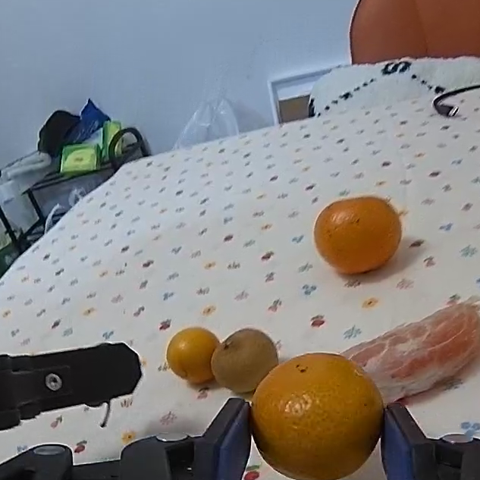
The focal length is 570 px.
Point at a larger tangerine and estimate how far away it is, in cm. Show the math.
Position in the image: (357, 235)
Opposite edges: (314, 242), (402, 230)
Size in pixels = sqrt((402 - 314)**2 + (242 - 230)**2) = 89 px
Real size ~ 4.3 cm
Depth = focal length * real size / size in pixels = 570 * 4.3 / 89 = 27.5 cm
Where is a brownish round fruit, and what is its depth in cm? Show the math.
Position in the image: (245, 359)
Opposite edges: (222, 386), (265, 334)
Size in pixels = sqrt((265 - 222)**2 + (386 - 334)**2) = 67 px
Real size ~ 2.8 cm
Depth = focal length * real size / size in pixels = 570 * 2.8 / 67 = 23.8 cm
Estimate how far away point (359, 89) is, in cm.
85.8
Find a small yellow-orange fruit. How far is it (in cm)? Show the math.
Position in the image: (192, 354)
Opposite edges: (188, 384), (195, 326)
Size in pixels = sqrt((195 - 188)**2 + (384 - 326)**2) = 58 px
Real size ~ 2.6 cm
Depth = focal length * real size / size in pixels = 570 * 2.6 / 58 = 25.6 cm
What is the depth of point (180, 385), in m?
0.252
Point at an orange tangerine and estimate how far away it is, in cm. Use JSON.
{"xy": [317, 415], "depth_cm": 12.2}
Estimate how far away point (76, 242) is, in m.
0.439
